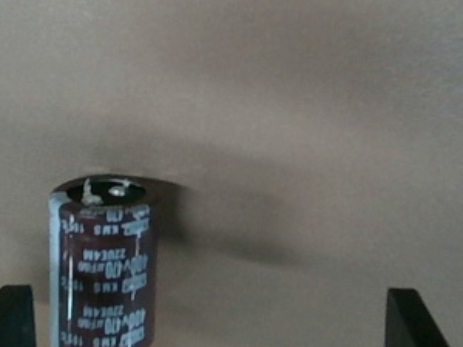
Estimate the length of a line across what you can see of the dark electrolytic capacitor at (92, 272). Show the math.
Actual size ≈ 2.7 cm
Edges: (51, 272), (155, 272)
Size in pixels = 155 - 51 = 104 px
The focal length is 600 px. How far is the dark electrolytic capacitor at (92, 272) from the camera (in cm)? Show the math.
Distance from the camera = focal length * actual size / size in pixels = 600 * 2.7 / 104 = 15.6 cm
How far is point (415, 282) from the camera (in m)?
0.189
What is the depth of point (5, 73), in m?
0.175
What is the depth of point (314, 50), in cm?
17.4
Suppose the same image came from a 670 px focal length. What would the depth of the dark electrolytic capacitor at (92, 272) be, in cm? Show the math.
Distance from the camera = focal length * actual size / size in pixels = 670 * 2.7 / 104 = 17.4 cm
